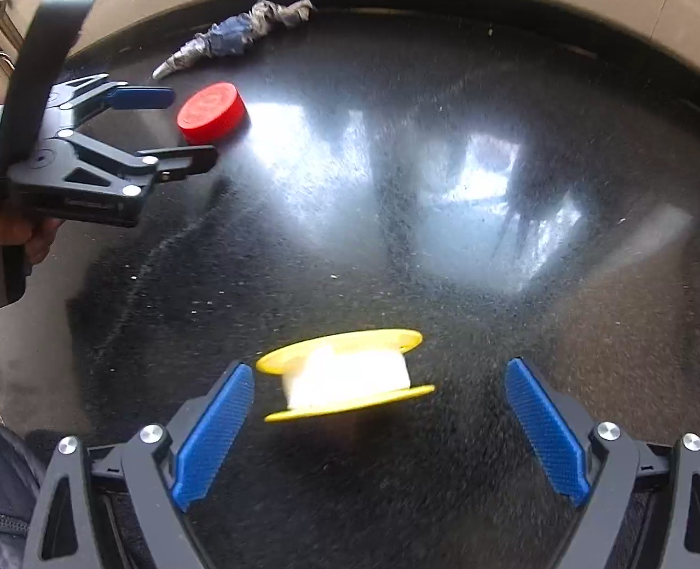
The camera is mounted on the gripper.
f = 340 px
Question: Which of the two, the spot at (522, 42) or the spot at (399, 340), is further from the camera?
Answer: the spot at (522, 42)

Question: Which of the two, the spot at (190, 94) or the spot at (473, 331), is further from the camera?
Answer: the spot at (190, 94)

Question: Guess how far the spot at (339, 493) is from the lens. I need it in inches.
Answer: 4.8 inches

